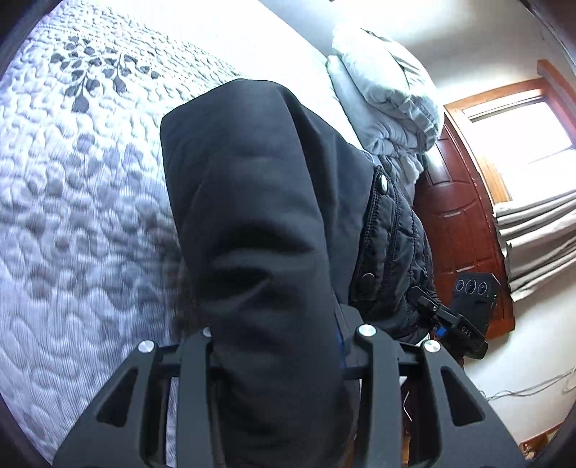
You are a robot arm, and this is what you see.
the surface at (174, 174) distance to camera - 9.8 cm
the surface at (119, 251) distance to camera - 14.1 cm
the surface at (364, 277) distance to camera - 17.4 cm
